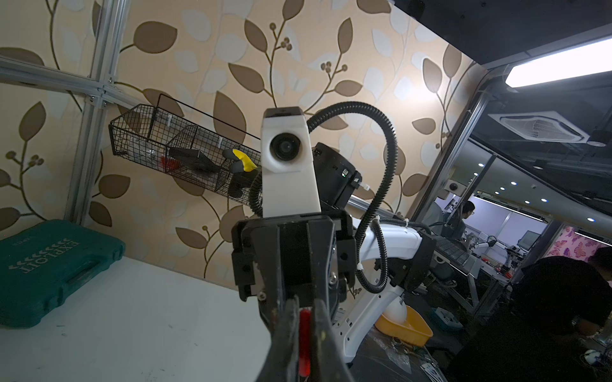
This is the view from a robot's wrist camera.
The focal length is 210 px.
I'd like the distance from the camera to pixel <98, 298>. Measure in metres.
It's about 0.504 m away.

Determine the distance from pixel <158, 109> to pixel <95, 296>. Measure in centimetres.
I'd say 46.2 cm.

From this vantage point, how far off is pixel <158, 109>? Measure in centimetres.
58.4 cm.

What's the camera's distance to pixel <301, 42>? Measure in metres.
That's 0.605 m.

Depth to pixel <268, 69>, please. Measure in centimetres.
61.5 cm or so.

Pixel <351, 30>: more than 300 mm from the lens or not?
yes

